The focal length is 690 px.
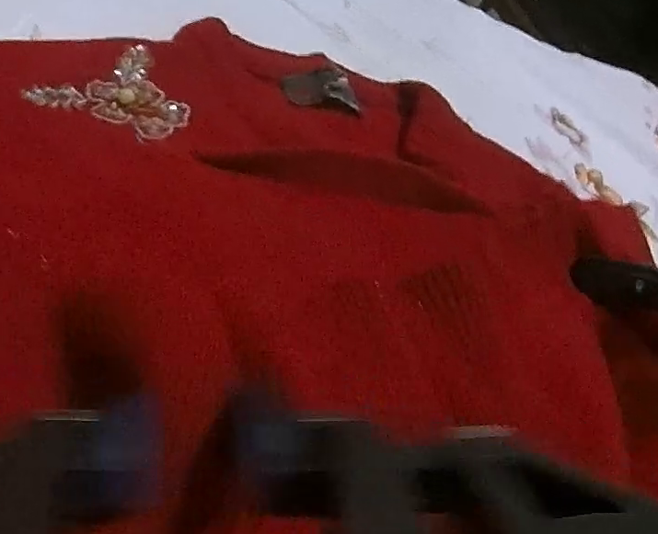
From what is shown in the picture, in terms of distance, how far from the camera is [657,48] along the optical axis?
2116mm

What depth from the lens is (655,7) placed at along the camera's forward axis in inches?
83.30

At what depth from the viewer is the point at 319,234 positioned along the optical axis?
231 mm

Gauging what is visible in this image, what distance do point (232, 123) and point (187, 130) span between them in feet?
0.073

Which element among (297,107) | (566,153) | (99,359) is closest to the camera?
(99,359)

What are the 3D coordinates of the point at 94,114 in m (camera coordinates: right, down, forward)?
(-0.081, -0.053, 0.227)

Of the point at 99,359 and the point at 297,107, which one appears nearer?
the point at 99,359

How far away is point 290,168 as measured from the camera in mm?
246

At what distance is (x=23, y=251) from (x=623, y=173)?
0.480m

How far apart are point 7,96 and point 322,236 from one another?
0.372ft

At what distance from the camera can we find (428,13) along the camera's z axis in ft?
1.581

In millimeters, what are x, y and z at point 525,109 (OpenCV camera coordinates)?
(143, -109, 474)

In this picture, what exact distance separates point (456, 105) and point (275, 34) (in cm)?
12.7

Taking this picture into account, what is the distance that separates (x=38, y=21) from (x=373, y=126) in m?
0.160

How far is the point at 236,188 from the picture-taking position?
0.745ft

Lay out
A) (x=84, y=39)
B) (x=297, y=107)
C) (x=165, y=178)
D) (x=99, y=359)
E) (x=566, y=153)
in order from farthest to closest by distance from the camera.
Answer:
(x=566, y=153), (x=297, y=107), (x=84, y=39), (x=165, y=178), (x=99, y=359)

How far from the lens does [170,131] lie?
0.243m

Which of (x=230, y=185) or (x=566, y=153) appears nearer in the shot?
(x=230, y=185)

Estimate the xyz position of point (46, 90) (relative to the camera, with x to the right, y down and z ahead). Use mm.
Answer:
(-96, -61, 219)

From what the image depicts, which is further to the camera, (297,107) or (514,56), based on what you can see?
(514,56)

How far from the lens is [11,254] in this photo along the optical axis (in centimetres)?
15.6

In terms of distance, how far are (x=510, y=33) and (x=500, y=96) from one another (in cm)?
14.4

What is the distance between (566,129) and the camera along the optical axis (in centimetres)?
50.3
